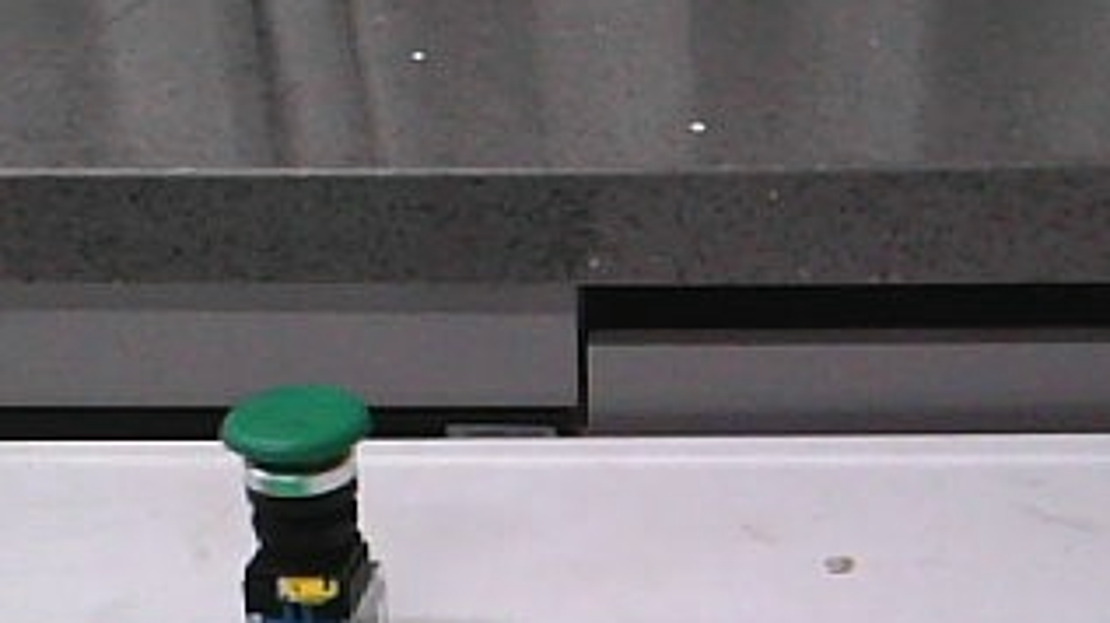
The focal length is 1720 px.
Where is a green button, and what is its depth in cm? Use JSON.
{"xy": [288, 425], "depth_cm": 43.7}
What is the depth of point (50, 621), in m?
0.504
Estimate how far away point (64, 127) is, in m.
0.609
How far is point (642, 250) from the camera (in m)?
0.566
